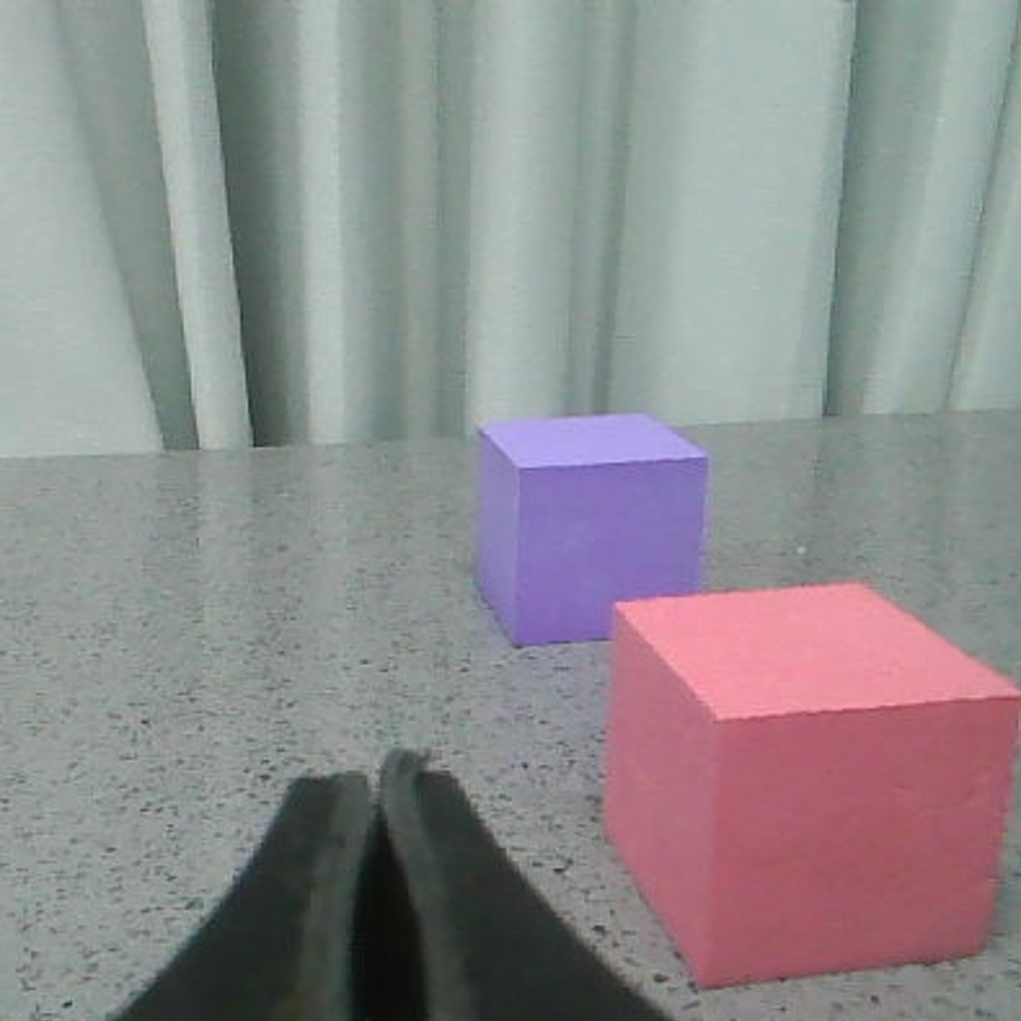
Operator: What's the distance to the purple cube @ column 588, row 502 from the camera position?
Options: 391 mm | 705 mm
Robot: 391 mm
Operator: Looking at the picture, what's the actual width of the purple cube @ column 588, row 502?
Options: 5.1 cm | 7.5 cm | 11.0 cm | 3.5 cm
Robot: 7.5 cm
